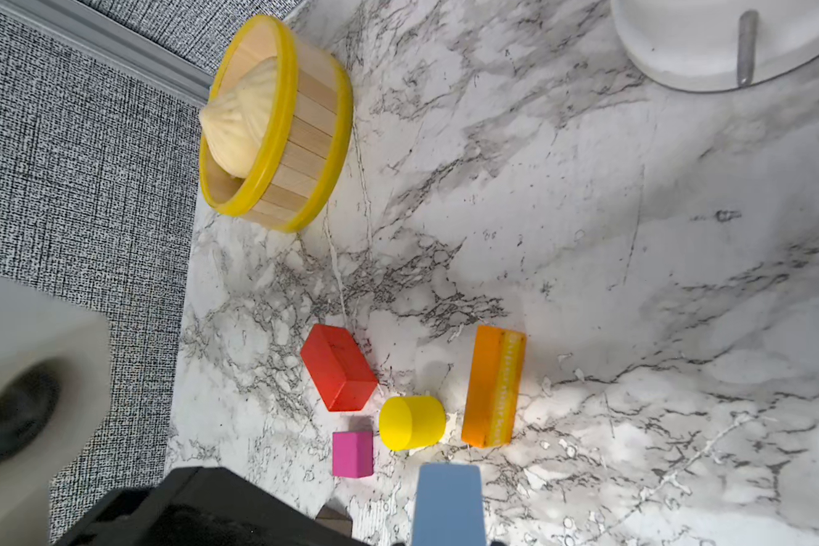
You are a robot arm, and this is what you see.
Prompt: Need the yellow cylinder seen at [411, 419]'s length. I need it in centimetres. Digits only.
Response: 3.9

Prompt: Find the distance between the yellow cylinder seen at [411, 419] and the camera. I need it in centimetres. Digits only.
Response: 23.7

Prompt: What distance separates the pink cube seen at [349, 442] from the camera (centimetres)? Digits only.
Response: 29.6

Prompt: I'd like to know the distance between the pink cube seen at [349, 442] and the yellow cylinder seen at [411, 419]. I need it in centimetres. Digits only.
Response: 8.2

